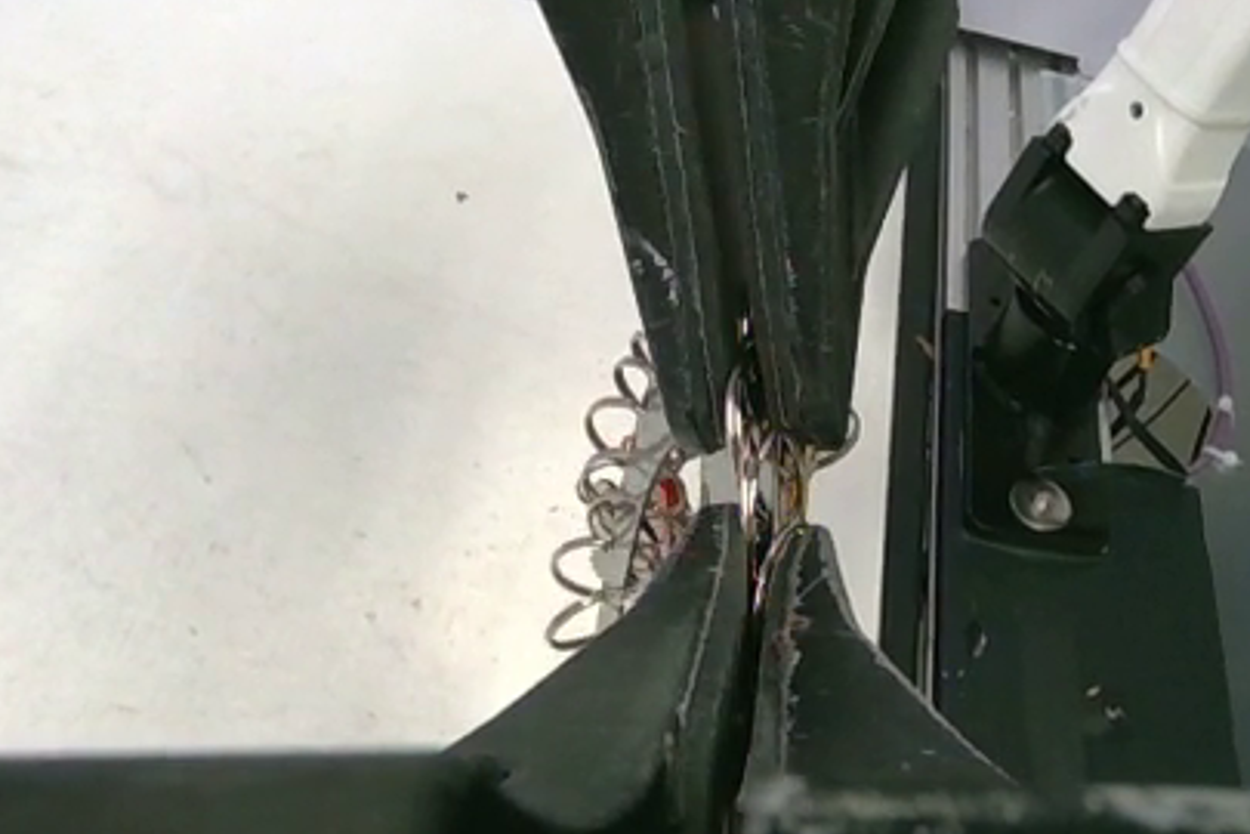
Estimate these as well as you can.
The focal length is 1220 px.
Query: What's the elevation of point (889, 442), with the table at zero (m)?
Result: 0.000 metres
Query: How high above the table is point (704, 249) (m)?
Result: 0.355 metres
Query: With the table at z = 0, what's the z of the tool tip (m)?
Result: 0.328 metres
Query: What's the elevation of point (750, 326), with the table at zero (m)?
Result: 0.346 metres
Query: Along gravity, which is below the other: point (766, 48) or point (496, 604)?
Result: point (496, 604)
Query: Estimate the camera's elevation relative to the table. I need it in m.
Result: 0.454 metres
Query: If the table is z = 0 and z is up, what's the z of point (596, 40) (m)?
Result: 0.371 metres
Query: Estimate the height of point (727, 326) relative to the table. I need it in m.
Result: 0.347 metres
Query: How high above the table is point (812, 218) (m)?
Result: 0.362 metres
